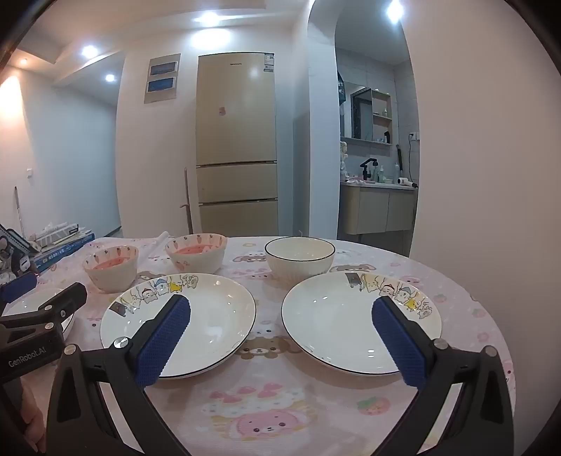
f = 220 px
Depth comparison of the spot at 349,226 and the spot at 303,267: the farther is the spot at 349,226.
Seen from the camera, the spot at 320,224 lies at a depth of 1.61 metres.
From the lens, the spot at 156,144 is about 1.55 metres away.
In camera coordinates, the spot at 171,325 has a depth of 0.08 metres.
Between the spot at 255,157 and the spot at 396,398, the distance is 1.36 metres.
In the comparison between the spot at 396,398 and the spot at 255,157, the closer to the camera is the spot at 396,398.
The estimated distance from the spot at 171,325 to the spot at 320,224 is 1.57 metres.
